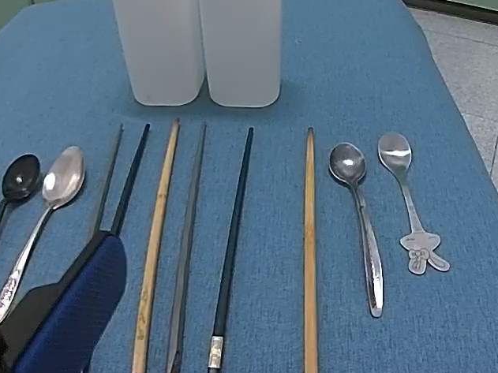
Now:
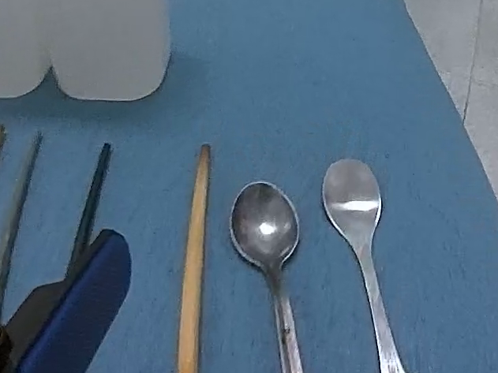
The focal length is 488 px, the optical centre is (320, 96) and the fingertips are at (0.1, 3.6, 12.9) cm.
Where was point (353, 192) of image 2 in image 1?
[395, 147]
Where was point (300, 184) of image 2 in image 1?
[365, 147]
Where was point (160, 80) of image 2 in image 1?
[277, 95]
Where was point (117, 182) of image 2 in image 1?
[259, 147]
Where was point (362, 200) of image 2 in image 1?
[400, 150]
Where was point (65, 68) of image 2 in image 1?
[216, 87]
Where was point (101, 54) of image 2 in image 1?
[241, 80]
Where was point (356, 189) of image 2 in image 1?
[396, 145]
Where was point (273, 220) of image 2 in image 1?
[351, 158]
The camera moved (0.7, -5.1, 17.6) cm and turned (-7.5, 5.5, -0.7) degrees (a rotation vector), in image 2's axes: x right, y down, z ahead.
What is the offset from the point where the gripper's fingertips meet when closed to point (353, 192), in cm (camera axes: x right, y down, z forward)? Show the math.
In image 1: (395, 147)
Lens distortion: small
With the camera's turn undone = (395, 147) rotated by (7.5, -5.5, 0.7) degrees = (347, 83)
Disparity in y = 83 - 192 = -109 px
Pixels from centre = 83 - 96 = -13 px
Depth = (focal length * move down - pixels from centre * move ahead) / disparity = (488 * (-5.1) - (-13) * 17.6) / (-109) = (-2488.8 - (-228.8)) / (-109) = -2260 / (-109) = 20.7 cm
Right of the camera = (x - centre x) * depth / focal length = (353 - 320) * 20.7 / 488 = 1.4 cm
Down from the camera = (y - centre y) * depth / focal length = (192 - 96) * 20.7 / 488 = 4.1 cm
From the fingertips = (right, down, depth) - fingertips = (1.4, 4.1, 20.7) - (0.1, 3.6, 12.9) = (1.3, 0.5, 7.8) cm
If I closed now, would that point be between the fingertips? no
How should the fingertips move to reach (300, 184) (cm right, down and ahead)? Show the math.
In image 1: (365, 147)
Lens distortion: small
With the camera's turn undone = (365, 147) rotated by (7.5, -5.5, 0.7) degrees = (318, 83)
Disparity in y = 83 - 184 = -101 px
Pixels from centre = 83 - 96 = -13 px
Depth = (focal length * move down - pixels from centre * move ahead) / disparity = (488 * (-5.1) - (-13) * 17.6) / (-101) = (-2488.8 - (-228.8)) / (-101) = -2260 / (-101) = 22.4 cm
Right of the camera = (x - centre x) * depth / focal length = (300 - 320) * 22.4 / 488 = -0.9 cm
Down from the camera = (y - centre y) * depth / focal length = (184 - 96) * 22.4 / 488 = 4.0 cm
From the fingertips = (right, down, depth) - fingertips = (-0.9, 4.0, 22.4) - (0.1, 3.6, 12.9) = (-1.0, 0.4, 9.5) cm
If I closed now, would that point be between the fingertips? no
